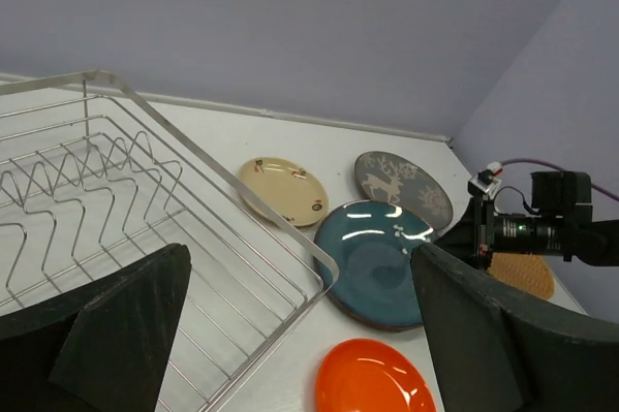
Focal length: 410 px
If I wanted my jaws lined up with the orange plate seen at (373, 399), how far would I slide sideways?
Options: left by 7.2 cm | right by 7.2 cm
right by 7.2 cm
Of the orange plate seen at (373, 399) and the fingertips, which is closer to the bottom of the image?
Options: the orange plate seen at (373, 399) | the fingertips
the orange plate seen at (373, 399)
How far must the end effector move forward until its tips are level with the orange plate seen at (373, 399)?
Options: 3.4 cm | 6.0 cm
3.4 cm
